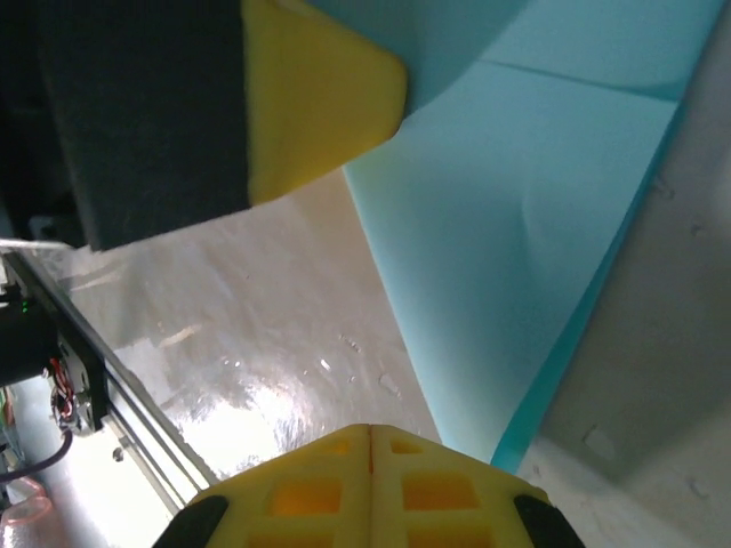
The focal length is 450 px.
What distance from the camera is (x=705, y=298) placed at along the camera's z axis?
73mm

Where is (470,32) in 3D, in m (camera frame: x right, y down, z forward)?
(0.020, -0.048, 0.087)

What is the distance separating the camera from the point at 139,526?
351mm

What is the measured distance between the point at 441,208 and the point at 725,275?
0.173ft

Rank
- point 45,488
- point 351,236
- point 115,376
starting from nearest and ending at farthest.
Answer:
point 351,236 < point 115,376 < point 45,488

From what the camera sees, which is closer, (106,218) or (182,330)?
(106,218)

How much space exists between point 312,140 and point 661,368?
0.075 meters

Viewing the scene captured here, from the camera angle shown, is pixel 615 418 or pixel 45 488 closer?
pixel 615 418

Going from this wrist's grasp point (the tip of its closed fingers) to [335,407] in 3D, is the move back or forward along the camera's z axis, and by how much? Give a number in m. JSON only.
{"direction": "forward", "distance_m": 0.053}

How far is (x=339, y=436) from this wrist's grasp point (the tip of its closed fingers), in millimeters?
12

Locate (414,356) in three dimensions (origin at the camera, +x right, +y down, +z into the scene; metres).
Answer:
(0.013, 0.020, 0.118)

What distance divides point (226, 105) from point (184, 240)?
0.125 meters

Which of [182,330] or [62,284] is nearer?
[182,330]

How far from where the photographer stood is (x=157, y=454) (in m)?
0.282

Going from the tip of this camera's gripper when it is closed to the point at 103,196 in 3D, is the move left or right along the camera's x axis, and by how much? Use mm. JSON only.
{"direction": "left", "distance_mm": 47}

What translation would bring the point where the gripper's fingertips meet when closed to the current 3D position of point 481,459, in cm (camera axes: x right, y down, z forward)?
(2.8, 1.0, 1.8)

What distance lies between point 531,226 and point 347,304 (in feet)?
0.193

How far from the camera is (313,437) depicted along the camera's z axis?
158mm

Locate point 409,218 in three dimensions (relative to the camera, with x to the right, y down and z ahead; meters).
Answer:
(0.010, -0.014, 0.108)

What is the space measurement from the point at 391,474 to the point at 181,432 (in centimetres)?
20.7

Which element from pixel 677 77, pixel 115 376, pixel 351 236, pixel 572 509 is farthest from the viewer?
pixel 115 376

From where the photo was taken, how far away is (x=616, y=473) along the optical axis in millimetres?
90

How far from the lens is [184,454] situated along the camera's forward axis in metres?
0.248

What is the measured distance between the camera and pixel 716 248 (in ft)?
0.230

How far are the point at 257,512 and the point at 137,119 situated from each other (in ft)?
0.208

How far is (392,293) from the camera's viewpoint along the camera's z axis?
11.7cm

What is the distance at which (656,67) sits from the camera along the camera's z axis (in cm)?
7.0
